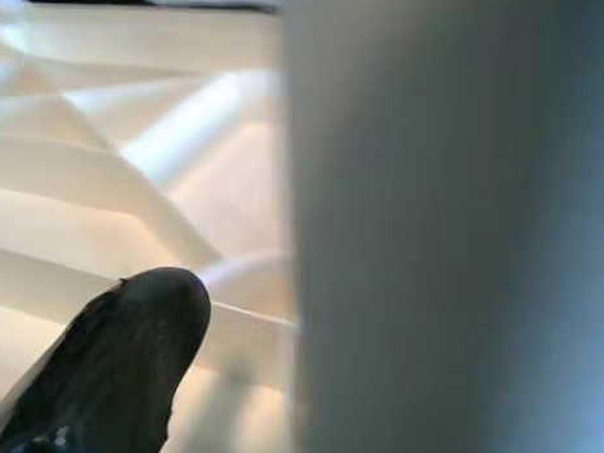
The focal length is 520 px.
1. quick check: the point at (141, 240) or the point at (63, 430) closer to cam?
point at (63, 430)
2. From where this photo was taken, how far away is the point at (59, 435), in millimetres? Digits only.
58
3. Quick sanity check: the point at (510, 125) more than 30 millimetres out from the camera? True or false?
true
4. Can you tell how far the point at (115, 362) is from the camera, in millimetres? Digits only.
68
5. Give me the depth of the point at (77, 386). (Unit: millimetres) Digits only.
63
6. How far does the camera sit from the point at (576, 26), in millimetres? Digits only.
43
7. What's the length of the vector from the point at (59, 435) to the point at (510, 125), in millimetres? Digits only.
57
